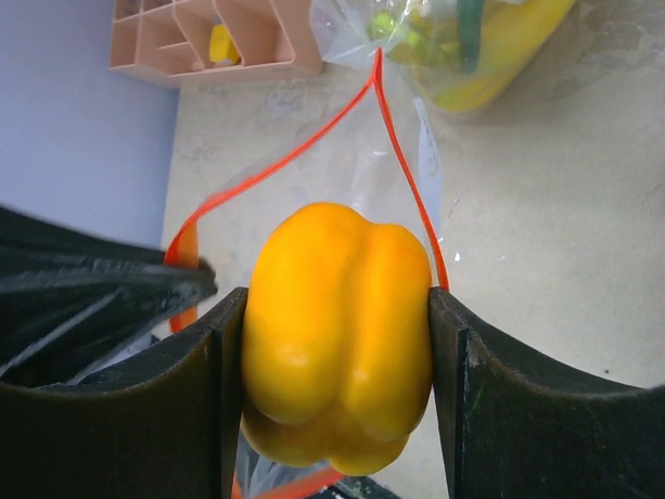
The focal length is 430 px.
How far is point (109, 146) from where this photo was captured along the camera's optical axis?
62.8 centimetres

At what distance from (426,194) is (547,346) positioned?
0.517 ft

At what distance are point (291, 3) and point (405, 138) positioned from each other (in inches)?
6.83

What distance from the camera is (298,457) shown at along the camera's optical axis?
0.404 ft

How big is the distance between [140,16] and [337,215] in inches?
21.27

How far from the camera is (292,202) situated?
48.8 cm

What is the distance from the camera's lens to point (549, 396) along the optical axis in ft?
0.197

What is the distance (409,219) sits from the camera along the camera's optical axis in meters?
0.387

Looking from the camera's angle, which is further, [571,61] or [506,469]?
[571,61]

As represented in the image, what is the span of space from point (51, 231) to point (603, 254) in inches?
12.56

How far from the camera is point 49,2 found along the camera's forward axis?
54.6cm

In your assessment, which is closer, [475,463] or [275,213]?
[475,463]

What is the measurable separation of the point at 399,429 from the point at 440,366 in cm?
2.2

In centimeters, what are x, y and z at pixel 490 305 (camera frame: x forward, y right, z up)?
(34.0, 12.8, -4.5)

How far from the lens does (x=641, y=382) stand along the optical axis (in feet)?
0.900

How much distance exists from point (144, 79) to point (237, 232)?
287mm

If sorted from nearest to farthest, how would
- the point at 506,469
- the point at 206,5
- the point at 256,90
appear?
the point at 506,469, the point at 206,5, the point at 256,90

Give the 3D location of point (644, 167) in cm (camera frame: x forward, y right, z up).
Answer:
(27.5, 20.8, 5.5)

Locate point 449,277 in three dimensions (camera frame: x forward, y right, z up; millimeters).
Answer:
(364, 101, -24)

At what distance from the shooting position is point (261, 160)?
520mm

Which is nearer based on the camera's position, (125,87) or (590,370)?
(590,370)

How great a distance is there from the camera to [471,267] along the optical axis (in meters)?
0.352

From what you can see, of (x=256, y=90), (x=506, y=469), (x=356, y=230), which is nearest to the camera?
(x=506, y=469)
